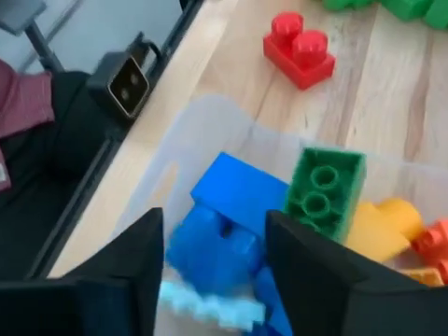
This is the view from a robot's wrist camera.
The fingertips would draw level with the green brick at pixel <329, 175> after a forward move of 0.046 m.
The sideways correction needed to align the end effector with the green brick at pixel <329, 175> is 0.061 m to the right.
